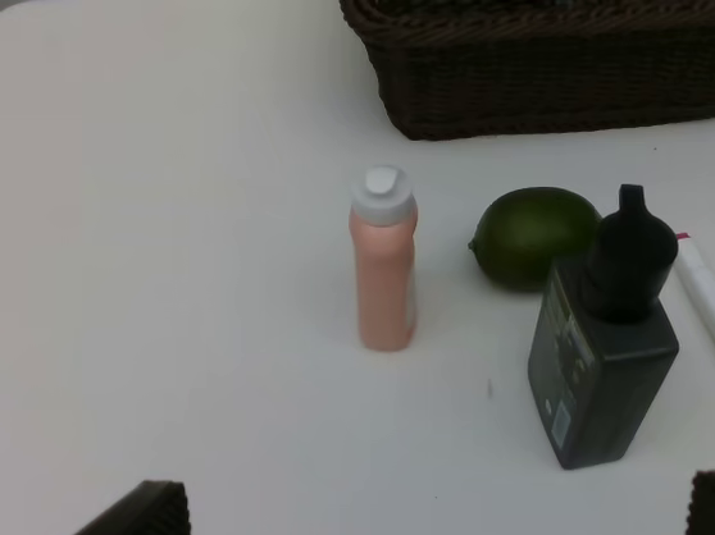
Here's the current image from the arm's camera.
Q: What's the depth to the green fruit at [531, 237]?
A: 43.1 cm
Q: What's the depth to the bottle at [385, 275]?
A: 38.1 cm
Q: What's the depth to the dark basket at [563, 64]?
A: 48.8 cm
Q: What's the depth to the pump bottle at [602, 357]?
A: 30.6 cm
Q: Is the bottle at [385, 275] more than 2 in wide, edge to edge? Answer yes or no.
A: No
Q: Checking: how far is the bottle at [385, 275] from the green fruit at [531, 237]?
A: 9.6 cm
